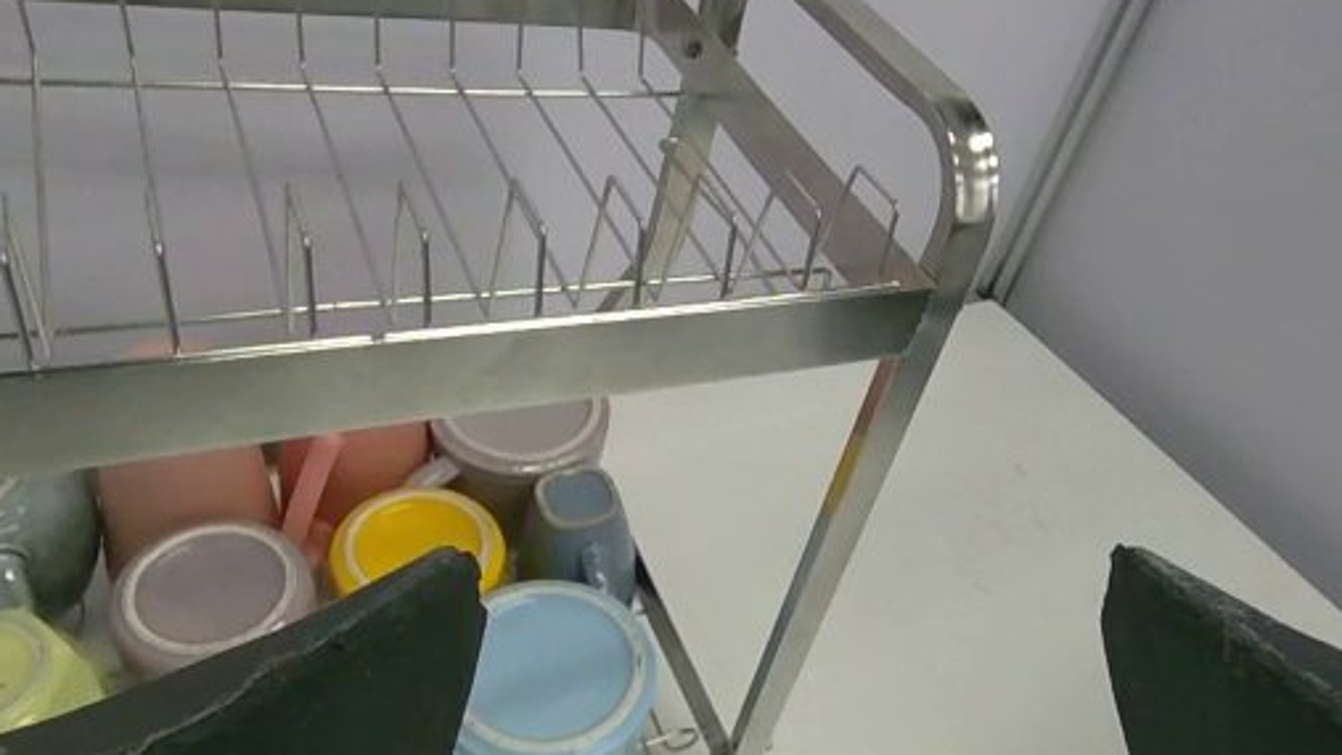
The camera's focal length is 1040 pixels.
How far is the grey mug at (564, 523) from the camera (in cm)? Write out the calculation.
Actual size ≈ 5.6 cm
Endpoints: (527, 515), (630, 539)
Size in the image = √((630 - 527)² + (539 - 515)²) = 106 px
Depth = focal length · actual size / size in the image = 1040 · 5.6 / 106 = 54.9 cm
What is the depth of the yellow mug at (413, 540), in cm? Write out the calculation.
Actual size ≈ 8.1 cm
Endpoints: (331, 542), (503, 539)
Size in the image = √((503 - 331)² + (542 - 539)²) = 172 px
Depth = focal length · actual size / size in the image = 1040 · 8.1 / 172 = 49.0 cm
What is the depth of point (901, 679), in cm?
68.9
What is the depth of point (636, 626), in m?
0.501
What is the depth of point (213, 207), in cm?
59.6
